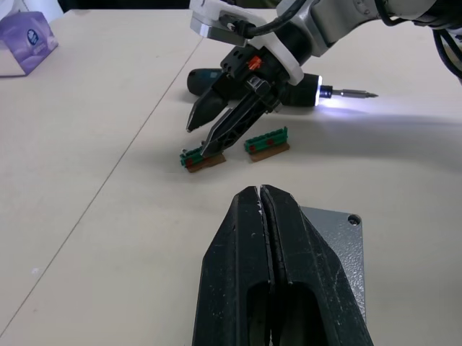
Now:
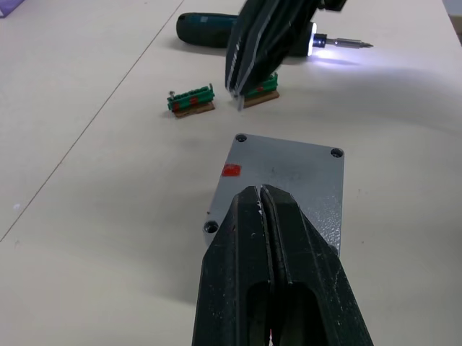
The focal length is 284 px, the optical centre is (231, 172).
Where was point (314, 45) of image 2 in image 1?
[321, 96]
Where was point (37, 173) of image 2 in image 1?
[54, 234]
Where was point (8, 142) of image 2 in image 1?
[27, 201]
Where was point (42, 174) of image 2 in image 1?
[60, 235]
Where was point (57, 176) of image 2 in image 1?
[74, 237]
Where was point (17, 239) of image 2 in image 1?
[34, 306]
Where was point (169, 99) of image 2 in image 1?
[181, 155]
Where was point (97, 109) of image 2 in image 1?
[113, 166]
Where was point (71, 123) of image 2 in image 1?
[87, 181]
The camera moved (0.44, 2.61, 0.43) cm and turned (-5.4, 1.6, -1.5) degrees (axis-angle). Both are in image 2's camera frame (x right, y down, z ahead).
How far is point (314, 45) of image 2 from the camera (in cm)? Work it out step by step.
Same point in image 1: (321, 96)
Lens distortion: small
Corrected for the turn = (321, 96) rotated by (5.4, -1.6, 1.5) degrees = (317, 70)
Parallax in y = 70 − 45 = 25 px
Pixels from centre = 70 − 172 = -102 px
Depth = (focal length × move down − pixels from centre × move ahead) / parallax = (284 × 2.61 − (-102) × 0.43) / 25 = (741.24 − (-43.86)) / 25 = 785.1 / 25 = 31.4 cm
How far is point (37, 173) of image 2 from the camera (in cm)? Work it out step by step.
Same point in image 1: (54, 234)
Lens distortion: small
Corrected for the turn = (54, 234) rotated by (5.4, -1.6, 1.5) degrees = (44, 203)
Parallax in y = 203 − 173 = 30 px
Pixels from centre = 203 − 172 = 31 px
Depth = (focal length × move down − pixels from centre × move ahead) / parallax = (284 × 2.61 − 31 × 0.43) / 30 = (741.24 − 13.33) / 30 = 727.91 / 30 = 24.3 cm
